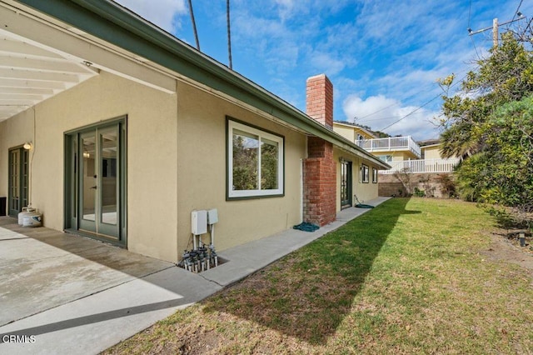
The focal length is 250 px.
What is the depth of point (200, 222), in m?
3.90
